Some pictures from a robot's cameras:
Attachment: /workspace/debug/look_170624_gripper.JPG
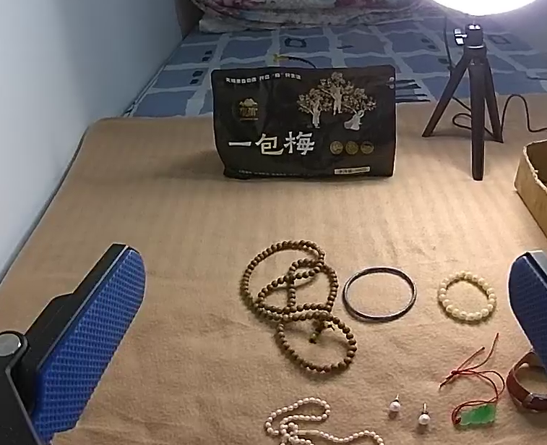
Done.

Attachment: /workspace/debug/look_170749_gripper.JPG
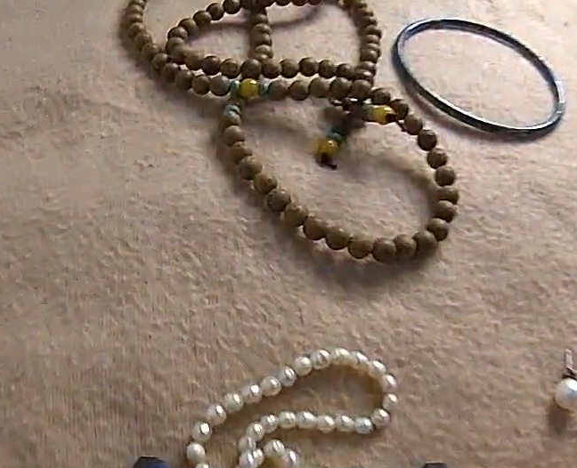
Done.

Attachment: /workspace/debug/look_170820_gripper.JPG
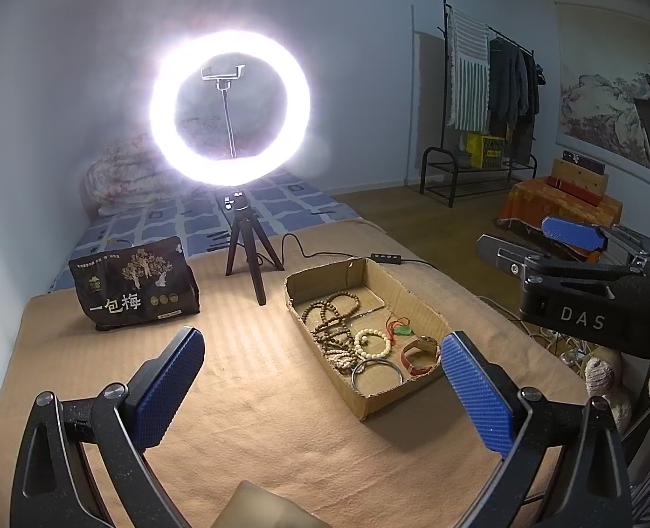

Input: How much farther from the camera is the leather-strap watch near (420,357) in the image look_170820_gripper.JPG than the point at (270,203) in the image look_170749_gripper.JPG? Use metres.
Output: 0.241
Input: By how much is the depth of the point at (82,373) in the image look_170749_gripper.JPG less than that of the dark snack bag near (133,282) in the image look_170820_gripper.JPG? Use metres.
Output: 0.299
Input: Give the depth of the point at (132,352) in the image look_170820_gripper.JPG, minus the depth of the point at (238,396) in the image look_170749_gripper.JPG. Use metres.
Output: 0.265
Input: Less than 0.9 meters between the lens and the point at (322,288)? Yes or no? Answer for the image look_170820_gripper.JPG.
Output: yes
